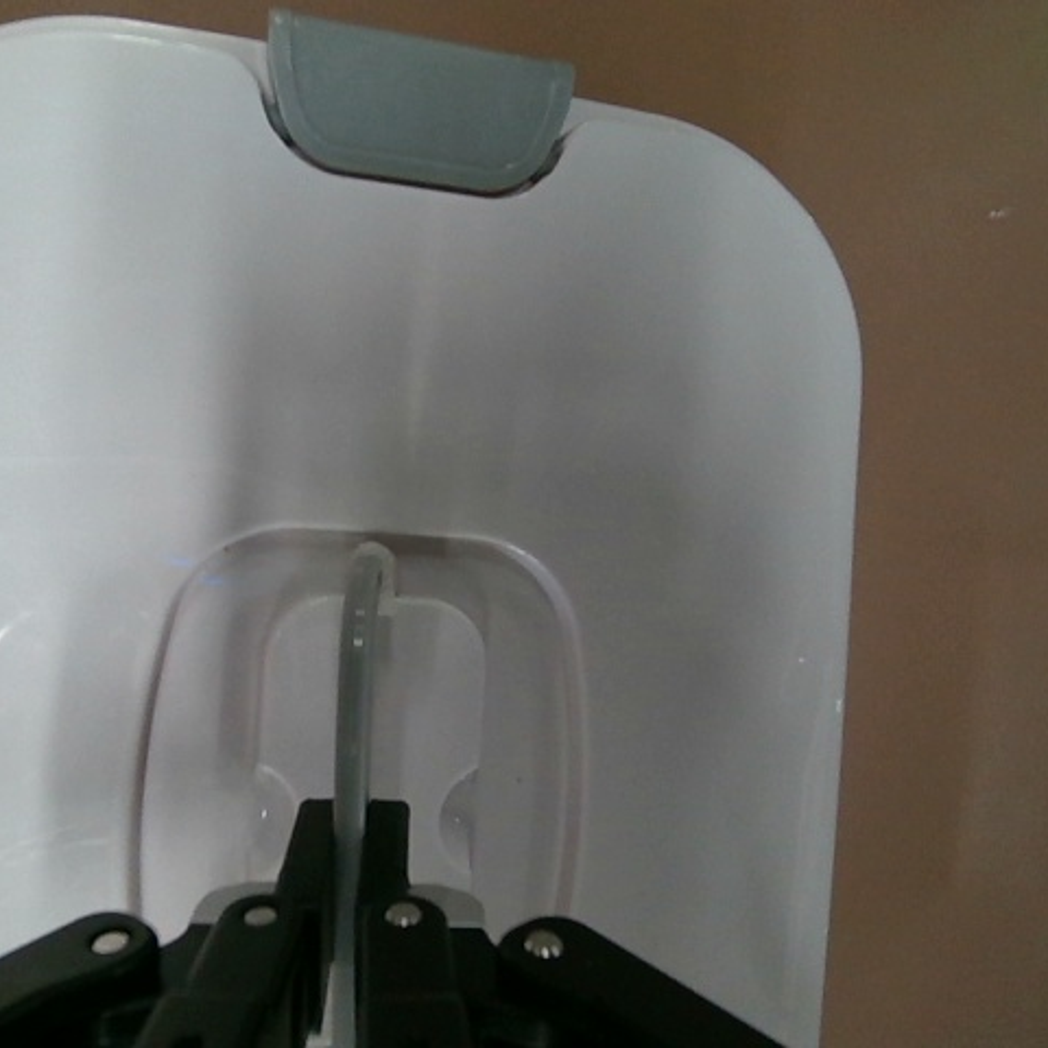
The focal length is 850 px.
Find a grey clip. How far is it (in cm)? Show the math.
Position in the image: (376, 103)
Edges: (274, 84), (557, 137)
Span in pixels = sqrt((557 - 274)^2 + (137 - 84)^2) = 288 px
Real span: about 6.4 cm
Depth = focal length * real span / span in pixels = 850 * 6.4 / 288 = 18.9 cm
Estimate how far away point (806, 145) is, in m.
0.38
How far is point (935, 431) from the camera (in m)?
0.40
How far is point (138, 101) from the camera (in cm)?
17.9
